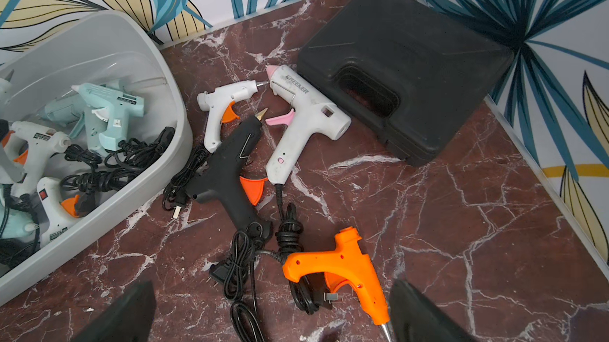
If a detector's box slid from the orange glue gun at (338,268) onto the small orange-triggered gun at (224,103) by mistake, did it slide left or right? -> Left.
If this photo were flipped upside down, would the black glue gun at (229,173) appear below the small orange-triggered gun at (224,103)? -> No.
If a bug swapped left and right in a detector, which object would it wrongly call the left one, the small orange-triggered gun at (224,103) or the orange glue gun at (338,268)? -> The orange glue gun.
